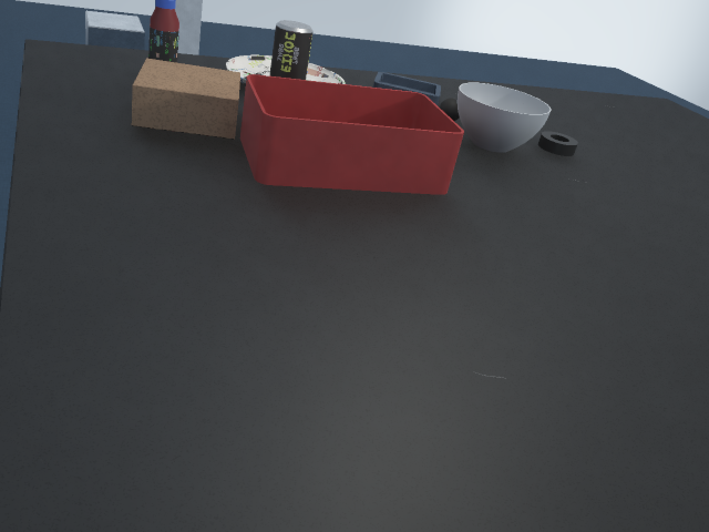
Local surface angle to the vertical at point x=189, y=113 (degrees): 0
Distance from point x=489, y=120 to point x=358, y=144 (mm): 288
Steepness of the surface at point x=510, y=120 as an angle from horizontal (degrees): 81
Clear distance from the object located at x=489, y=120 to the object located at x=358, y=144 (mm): 92
